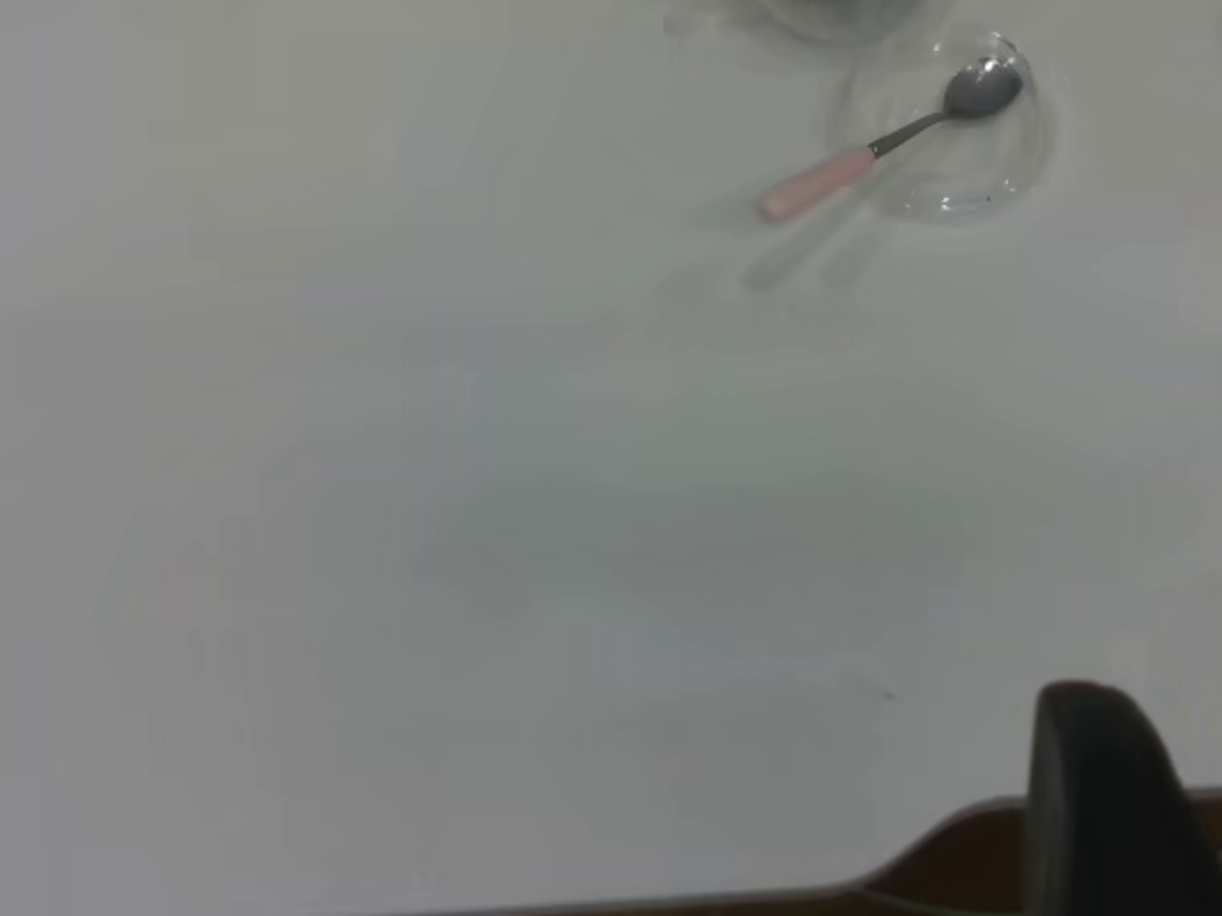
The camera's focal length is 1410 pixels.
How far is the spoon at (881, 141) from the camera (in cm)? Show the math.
Real span ≈ 12.0 cm
Edges: (761, 203), (1017, 72)
Span in pixels = √((1017 − 761)² + (203 − 72)²) = 288 px
Depth = focal length × real span ÷ span in pixels = 1410 × 12.0 ÷ 288 = 58.8 cm
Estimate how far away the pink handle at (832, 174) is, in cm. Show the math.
Real span ≈ 5.2 cm
Edges: (763, 215), (870, 152)
Span in pixels = √((870 − 763)² + (215 − 152)²) = 124 px
Depth = focal length × real span ÷ span in pixels = 1410 × 5.2 ÷ 124 = 59.1 cm
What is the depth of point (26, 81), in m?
0.58
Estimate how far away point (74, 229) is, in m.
0.55
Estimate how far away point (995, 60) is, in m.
0.58
